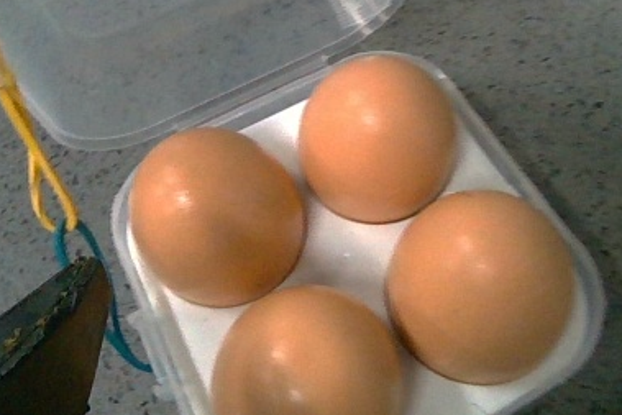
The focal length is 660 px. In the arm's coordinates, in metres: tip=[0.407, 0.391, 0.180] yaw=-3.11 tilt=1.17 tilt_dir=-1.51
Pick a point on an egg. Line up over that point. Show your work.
Egg: pixel (481, 271)
Where the gripper would land: (362, 353)
Gap right in the image: about 0.025 m
Gap up in the image: about 0.015 m
Image right, in the arm's axes = (cos(yaw), sin(yaw)) = (cos(-3.11), sin(-3.11)) = (-1.000, -0.032)
Image up, in the arm's axes = (-sin(yaw), cos(yaw)) = (0.032, -1.000)
Move = gap right * image right + gap up * image up = 0.025 * (-1.000, -0.032) + 0.015 * (0.032, -1.000) = (-0.025, -0.016) m
Target = tip + move = (0.407, 0.391) + (-0.025, -0.016) = (0.382, 0.375) m
Distance to move = sqrt((-0.025)^2 + (-0.016)^2) = 0.030 m
Already lined up (within 0.02 m)? 0.030 >= 0.02, so no
